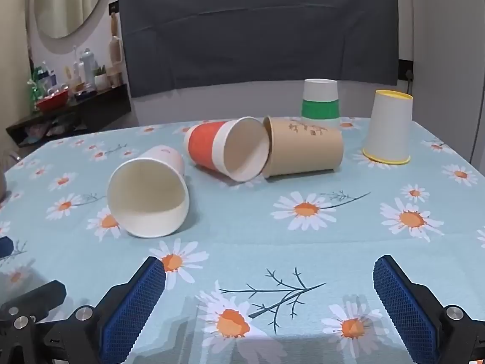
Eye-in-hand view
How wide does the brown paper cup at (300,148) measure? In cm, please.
I'd say 5.4 centimeters.
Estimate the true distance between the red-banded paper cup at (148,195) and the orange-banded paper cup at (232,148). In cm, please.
Best guess: 10.3 centimeters.
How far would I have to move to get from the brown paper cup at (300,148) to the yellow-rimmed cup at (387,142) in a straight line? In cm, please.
approx 13.3 centimeters
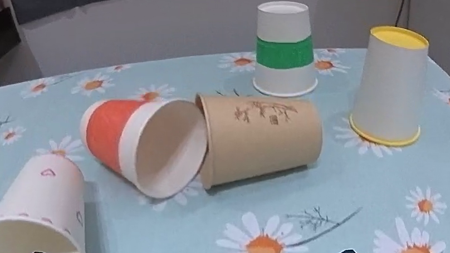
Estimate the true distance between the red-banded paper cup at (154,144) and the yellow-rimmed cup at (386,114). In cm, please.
Best guess: 19.6 centimeters.
